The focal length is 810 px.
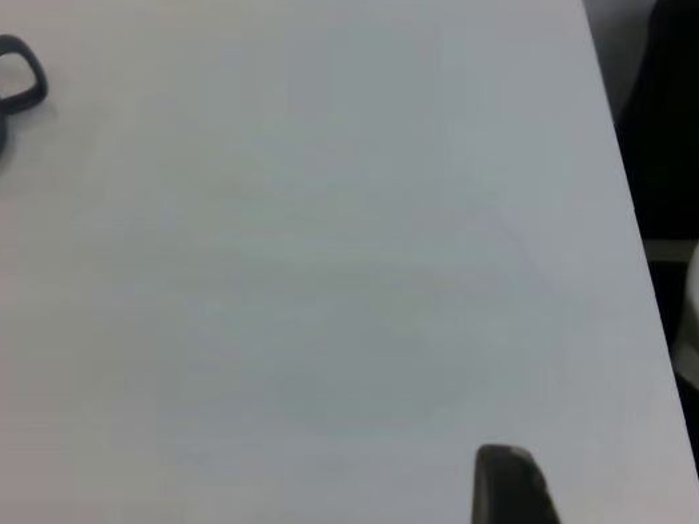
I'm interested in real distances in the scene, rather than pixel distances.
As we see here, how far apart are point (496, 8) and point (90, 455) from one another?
489 millimetres

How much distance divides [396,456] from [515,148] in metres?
0.263

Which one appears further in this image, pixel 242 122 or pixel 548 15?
pixel 548 15

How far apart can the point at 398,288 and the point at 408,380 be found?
0.067 meters

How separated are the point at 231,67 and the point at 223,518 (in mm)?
349

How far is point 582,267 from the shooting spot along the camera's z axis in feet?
1.862

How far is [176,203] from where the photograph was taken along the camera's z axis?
0.561m

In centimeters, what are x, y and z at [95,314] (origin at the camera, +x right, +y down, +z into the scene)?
(-16.1, 3.3, 50.9)

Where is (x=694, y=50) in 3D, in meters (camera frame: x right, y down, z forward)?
(0.326, -0.201, 0.793)

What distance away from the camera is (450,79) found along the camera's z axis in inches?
25.66

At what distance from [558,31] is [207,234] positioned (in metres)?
0.352

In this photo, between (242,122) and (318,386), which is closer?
(318,386)

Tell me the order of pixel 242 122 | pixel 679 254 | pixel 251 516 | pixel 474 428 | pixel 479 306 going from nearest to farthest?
pixel 251 516, pixel 474 428, pixel 479 306, pixel 242 122, pixel 679 254

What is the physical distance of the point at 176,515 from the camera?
44.8 cm

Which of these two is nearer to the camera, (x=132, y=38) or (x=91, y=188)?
(x=91, y=188)

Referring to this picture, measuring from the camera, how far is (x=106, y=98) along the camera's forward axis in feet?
1.984

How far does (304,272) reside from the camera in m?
0.541

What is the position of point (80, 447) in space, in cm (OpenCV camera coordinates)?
(-15.5, 10.7, 46.3)

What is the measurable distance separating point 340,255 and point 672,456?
24.1 cm

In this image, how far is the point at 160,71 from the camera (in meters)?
0.624

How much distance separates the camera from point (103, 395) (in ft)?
1.578

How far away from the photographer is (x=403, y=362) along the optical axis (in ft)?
1.687

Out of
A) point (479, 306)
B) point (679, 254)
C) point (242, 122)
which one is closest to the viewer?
point (479, 306)
